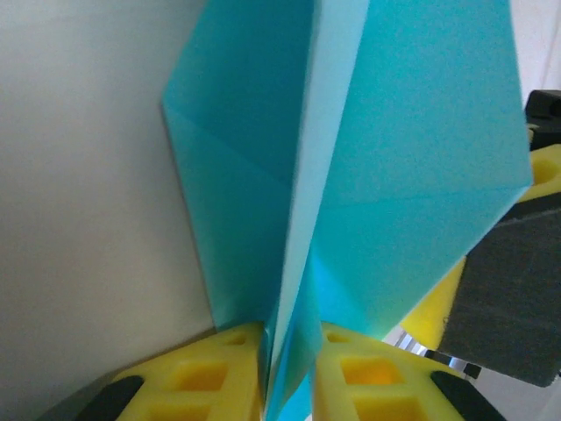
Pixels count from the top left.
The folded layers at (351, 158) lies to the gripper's right.
